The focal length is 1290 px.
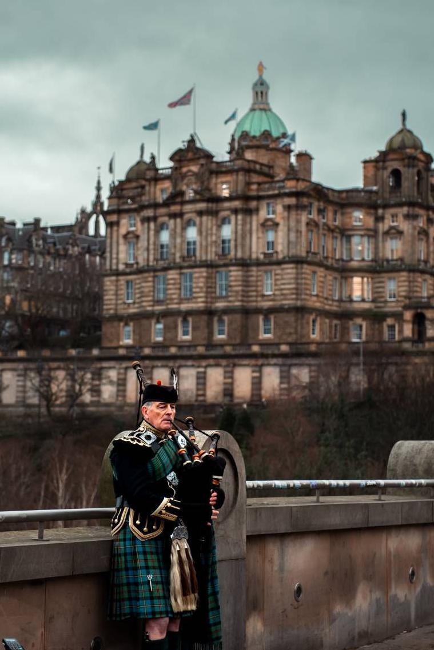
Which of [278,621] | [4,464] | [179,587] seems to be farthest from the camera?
[4,464]

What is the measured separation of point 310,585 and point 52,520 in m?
4.43

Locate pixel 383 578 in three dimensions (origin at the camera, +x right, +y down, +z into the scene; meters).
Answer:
(2.09, 3.17, 16.11)

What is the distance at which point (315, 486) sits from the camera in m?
14.5

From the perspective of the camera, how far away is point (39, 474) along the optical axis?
3019 inches

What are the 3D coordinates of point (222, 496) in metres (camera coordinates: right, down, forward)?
(0.05, 1.54, 11.59)

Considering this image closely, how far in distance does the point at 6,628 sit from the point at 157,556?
4.63 ft

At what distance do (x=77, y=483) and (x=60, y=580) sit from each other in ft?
203

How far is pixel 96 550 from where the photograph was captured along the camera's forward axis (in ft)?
37.8

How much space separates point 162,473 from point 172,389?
0.80 m

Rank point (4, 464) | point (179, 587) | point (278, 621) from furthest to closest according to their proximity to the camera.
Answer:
point (4, 464)
point (278, 621)
point (179, 587)

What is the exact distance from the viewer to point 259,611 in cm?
1391

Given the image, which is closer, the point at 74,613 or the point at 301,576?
the point at 74,613

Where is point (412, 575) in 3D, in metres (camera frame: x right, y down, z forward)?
(2.55, 3.26, 16.77)

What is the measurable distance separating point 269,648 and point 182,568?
3321 millimetres

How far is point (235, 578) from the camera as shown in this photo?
43.8ft

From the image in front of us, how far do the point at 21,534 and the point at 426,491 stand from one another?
24.6 ft

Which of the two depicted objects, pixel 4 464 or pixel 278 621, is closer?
pixel 278 621

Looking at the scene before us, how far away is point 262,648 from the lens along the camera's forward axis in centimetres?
1390

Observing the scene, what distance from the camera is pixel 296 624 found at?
47.3 feet

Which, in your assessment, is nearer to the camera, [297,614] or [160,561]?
[160,561]

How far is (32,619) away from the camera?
36.0 feet

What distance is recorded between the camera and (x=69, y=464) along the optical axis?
77.5m
